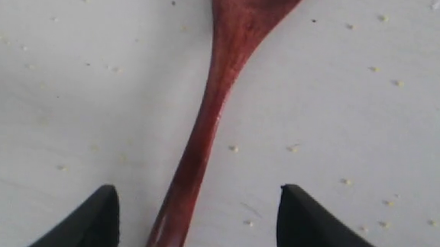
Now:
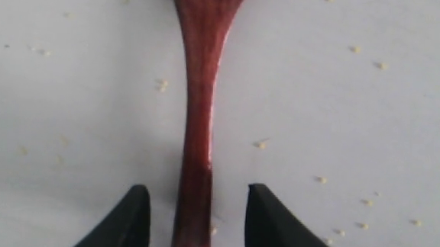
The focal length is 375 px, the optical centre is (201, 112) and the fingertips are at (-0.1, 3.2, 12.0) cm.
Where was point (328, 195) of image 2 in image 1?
[352, 195]
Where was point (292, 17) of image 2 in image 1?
[320, 42]
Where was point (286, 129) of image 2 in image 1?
[314, 136]
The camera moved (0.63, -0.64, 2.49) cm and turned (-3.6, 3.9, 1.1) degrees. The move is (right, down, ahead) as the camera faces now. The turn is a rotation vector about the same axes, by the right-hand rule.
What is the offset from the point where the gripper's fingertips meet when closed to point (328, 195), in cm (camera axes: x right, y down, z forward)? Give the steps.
In image 1: (352, 195)
Lens distortion: small
With the camera's turn undone = (352, 195) rotated by (3.6, -3.9, -1.1) degrees = (323, 166)
Disparity in y = 166 - 195 = -29 px
Pixels from centre = 166 - 112 = 54 px
Depth = (focal length × move down - pixels from centre × move ahead) / disparity = (375 × (-0.64) - 54 × 2.49) / (-29) = (-240 - 134.46) / (-29) = -374.46 / (-29) = 12.9 cm
Right of the camera = (x - centre x) × depth / focal length = (328 - 201) × 12.9 / 375 = 4.4 cm
Down from the camera = (y - centre y) × depth / focal length = (195 - 112) × 12.9 / 375 = 2.9 cm
Offset = (right, down, depth) - fingertips = (4.4, 2.9, 12.9) - (-0.1, 3.2, 12.0) = (4.5, -0.3, 0.9) cm
Would closing now pinch that exact spot? maybe
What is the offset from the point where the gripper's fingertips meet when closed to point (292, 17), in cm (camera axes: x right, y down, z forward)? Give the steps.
In image 1: (320, 42)
Lens distortion: small
With the camera's turn undone = (320, 42) rotated by (3.6, -3.9, -1.1) degrees = (292, 17)
Disparity in x = 292 - 292 = 0 px, too small to triangulate
Depth by eye ≈ 11.7 cm
Right of the camera = (x - centre x) × depth / focal length = (292 - 201) × 11.7 / 375 = 2.8 cm
Down from the camera = (y - centre y) × depth / focal length = (17 - 112) × 11.7 / 375 = -3.0 cm
Offset = (right, down, depth) - fingertips = (2.8, -3.0, 11.7) - (-0.1, 3.2, 12.0) = (2.9, -6.2, -0.3) cm
Would closing now pinch that exact spot? no
